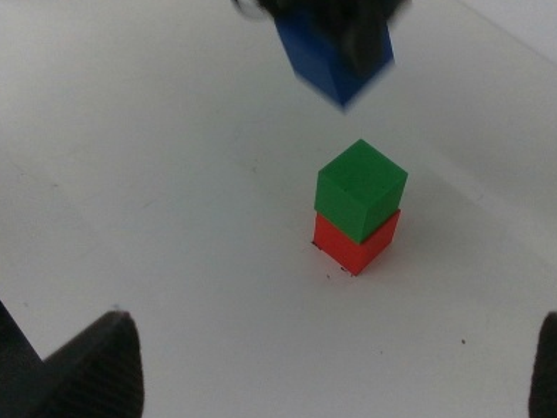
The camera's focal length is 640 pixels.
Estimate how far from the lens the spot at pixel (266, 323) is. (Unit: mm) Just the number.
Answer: 520
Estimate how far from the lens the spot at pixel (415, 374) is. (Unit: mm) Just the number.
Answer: 499
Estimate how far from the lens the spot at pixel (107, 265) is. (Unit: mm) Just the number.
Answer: 546
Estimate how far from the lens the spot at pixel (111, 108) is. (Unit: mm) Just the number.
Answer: 640
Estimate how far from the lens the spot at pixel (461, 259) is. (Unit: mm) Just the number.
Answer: 555
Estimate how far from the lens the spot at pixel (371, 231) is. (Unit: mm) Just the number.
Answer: 496
